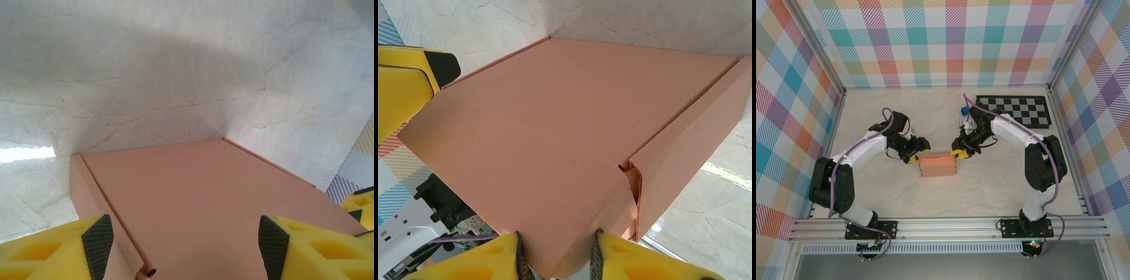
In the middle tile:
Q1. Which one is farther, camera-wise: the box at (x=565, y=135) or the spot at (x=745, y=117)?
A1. spot at (x=745, y=117)

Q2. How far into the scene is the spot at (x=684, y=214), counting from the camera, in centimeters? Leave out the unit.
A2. 24.8

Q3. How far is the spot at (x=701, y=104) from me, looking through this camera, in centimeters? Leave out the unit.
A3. 12.2

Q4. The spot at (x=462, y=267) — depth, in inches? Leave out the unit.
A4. 2.7

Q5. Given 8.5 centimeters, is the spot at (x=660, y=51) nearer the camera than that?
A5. no

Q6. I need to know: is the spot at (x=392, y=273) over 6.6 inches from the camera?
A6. yes

